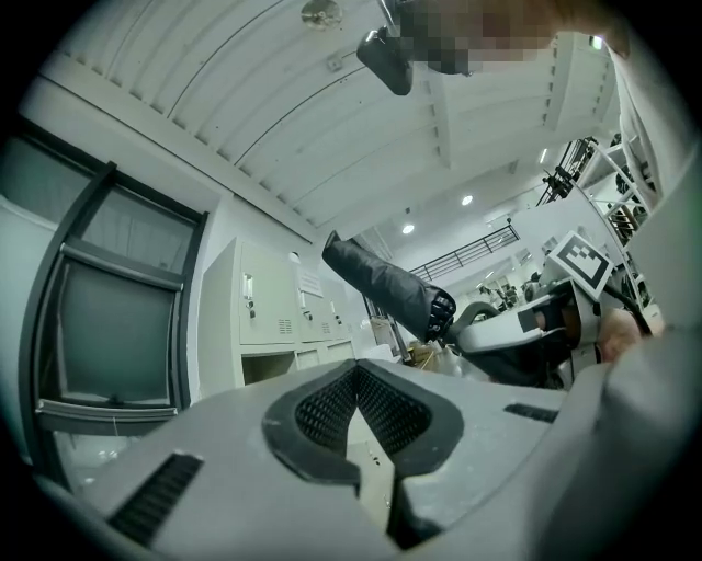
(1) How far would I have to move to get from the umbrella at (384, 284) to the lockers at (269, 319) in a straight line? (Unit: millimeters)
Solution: approximately 565 millimeters
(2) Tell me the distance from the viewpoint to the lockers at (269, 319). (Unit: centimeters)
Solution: approximately 60.4 centimeters
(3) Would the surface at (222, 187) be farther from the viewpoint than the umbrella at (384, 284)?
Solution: yes
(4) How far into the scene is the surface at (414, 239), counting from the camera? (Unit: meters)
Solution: approximately 6.523 meters
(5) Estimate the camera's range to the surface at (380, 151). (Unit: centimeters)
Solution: approximately 139.1 centimeters
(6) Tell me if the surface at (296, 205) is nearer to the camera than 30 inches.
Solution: no
